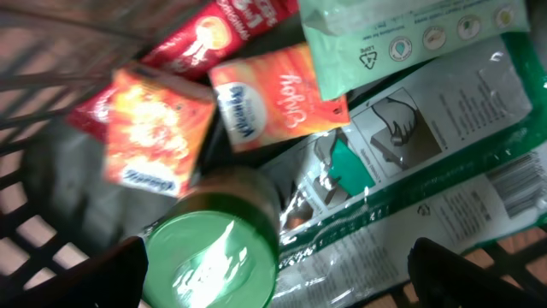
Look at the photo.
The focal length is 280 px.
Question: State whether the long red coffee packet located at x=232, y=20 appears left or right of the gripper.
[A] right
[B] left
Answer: B

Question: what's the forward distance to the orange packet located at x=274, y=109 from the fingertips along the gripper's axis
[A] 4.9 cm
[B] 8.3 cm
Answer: B

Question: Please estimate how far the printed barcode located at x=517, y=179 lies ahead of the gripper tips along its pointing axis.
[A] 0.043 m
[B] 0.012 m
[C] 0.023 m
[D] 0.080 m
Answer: D

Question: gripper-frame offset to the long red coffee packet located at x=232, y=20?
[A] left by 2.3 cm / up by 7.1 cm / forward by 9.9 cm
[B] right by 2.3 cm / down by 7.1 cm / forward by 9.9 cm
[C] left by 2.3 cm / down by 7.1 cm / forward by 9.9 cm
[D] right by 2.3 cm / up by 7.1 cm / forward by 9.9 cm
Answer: A

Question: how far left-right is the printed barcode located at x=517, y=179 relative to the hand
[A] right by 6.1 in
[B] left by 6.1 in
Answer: A

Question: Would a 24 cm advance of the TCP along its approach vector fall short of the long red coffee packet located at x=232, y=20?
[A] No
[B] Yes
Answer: A

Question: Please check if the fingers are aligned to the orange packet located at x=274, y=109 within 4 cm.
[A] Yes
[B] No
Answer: A

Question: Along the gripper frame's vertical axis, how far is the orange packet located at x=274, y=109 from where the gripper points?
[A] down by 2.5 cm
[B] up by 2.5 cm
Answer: B

